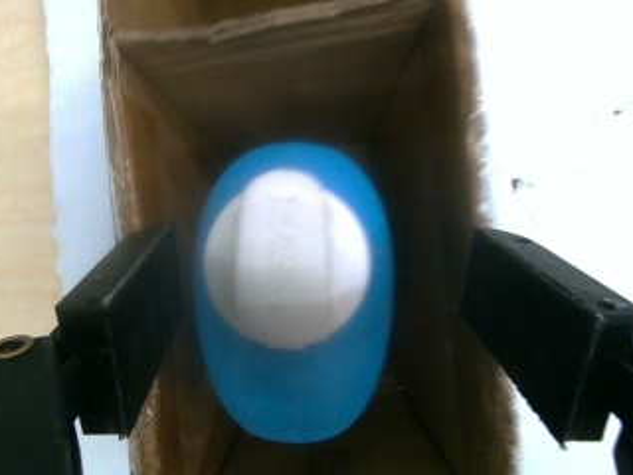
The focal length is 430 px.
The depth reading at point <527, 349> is 8.3 centimetres.
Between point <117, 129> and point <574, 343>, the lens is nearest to point <574, 343>.
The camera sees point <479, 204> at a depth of 10.3 centimetres.
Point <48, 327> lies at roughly 28.6 centimetres from the camera.
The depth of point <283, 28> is 11.9 centimetres.
